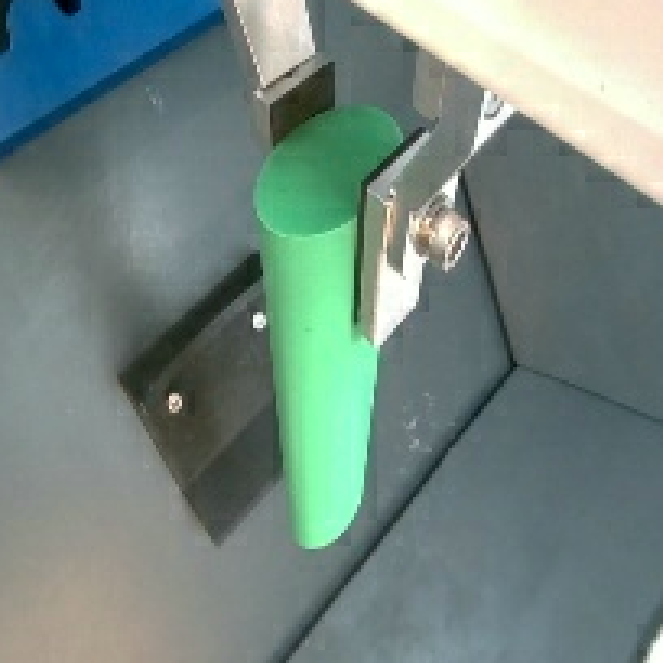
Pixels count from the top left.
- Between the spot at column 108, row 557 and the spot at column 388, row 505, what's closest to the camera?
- The spot at column 108, row 557.
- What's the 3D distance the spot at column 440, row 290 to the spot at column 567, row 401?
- 6.6 inches.
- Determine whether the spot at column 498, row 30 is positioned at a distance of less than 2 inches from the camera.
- Nope.
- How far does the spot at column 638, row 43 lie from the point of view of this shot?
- 2.5 inches.
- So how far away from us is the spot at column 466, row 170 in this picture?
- 18.9 inches.
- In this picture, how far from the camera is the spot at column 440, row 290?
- 19.1 inches.
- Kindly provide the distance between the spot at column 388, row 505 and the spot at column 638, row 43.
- 17.0 inches.
